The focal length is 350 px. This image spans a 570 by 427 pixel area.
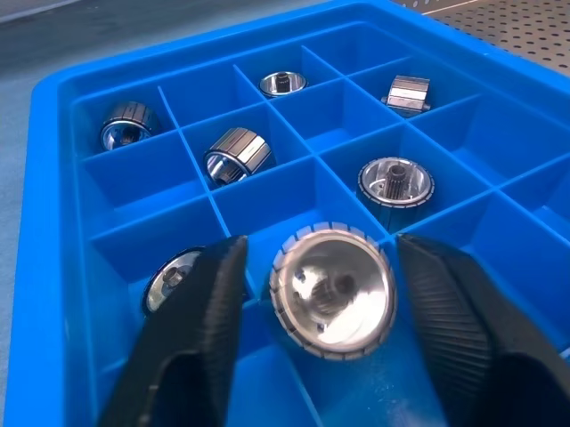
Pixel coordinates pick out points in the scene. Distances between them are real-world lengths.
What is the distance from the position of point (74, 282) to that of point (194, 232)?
5.6cm

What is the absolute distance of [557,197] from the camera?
0.167 meters

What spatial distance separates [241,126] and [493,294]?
6.51 inches

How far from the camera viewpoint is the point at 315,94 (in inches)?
8.42

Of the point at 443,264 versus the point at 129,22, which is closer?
the point at 443,264

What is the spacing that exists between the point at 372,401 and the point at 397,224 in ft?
0.249

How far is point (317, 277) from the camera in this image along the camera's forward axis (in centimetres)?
11.1

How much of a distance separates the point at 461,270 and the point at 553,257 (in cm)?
8.2

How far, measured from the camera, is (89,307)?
11.4cm

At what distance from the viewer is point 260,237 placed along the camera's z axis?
178mm

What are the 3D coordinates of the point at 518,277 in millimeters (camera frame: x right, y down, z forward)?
(98, 26, 144)

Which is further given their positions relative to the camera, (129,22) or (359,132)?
(129,22)

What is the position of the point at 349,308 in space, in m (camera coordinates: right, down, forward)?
(0.020, 0.028, 0.107)

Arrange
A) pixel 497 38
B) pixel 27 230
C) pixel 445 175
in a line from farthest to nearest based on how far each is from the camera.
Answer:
pixel 497 38
pixel 445 175
pixel 27 230

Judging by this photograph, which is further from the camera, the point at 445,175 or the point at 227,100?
the point at 227,100

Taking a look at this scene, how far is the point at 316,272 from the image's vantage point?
11.2 centimetres

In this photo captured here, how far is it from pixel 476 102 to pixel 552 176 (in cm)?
5.9

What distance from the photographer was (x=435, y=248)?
88mm

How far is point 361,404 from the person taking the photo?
0.416 ft

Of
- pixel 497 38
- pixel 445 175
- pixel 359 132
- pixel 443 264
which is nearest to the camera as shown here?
pixel 443 264

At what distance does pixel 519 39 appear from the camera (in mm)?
325

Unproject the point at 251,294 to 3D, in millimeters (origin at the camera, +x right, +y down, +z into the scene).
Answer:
(-12, 28, 125)

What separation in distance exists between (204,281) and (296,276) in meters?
0.040
